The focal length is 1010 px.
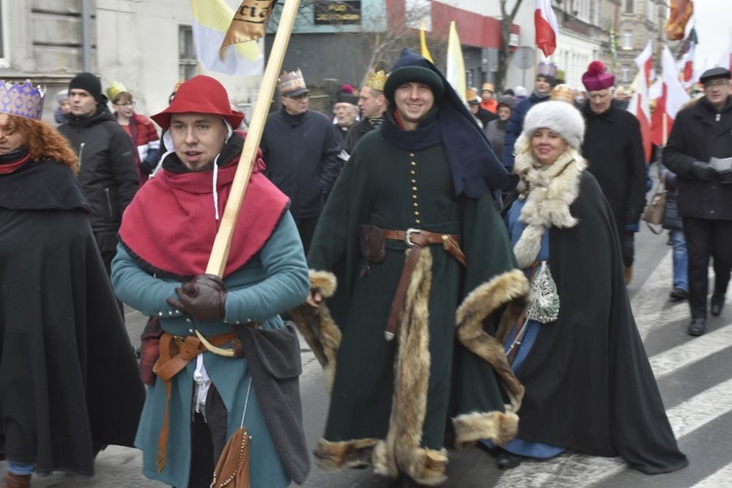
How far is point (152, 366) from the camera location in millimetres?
3588

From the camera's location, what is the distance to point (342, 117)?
1211 cm

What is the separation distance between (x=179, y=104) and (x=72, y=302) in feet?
5.26

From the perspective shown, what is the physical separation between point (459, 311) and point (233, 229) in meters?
1.63

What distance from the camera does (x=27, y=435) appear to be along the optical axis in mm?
4488

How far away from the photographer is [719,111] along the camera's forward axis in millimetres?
8148

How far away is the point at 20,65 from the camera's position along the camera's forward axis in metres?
13.0

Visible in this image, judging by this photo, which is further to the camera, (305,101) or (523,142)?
(305,101)

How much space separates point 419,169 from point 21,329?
190 cm

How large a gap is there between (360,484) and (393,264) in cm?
112

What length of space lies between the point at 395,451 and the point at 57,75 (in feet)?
33.8

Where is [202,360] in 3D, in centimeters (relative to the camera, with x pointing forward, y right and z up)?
(351, -57, -40)

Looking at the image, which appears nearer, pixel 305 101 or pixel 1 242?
pixel 1 242

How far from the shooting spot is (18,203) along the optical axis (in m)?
4.46

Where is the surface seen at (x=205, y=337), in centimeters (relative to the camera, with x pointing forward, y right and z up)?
(349, -55, -32)

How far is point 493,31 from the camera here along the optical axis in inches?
1499

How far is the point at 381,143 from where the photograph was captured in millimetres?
4715

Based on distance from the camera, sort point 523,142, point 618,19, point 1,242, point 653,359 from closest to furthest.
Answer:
point 1,242, point 523,142, point 653,359, point 618,19

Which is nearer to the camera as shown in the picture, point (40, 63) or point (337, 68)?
point (40, 63)

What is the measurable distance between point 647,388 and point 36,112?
330 centimetres

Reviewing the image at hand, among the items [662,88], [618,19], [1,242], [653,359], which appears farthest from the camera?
[618,19]

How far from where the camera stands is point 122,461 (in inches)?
207

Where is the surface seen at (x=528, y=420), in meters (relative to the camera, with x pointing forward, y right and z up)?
(5.16, 0.83, -0.90)
